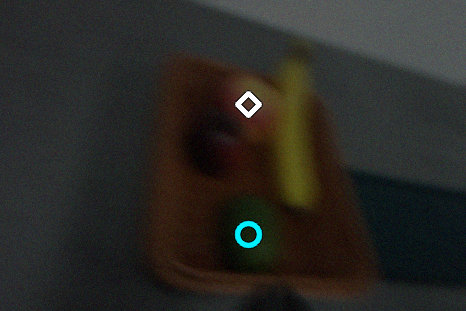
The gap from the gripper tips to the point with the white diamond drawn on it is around 32 centimetres.
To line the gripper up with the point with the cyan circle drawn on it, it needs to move 2 centimetres left.
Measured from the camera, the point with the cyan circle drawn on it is 33 centimetres away.
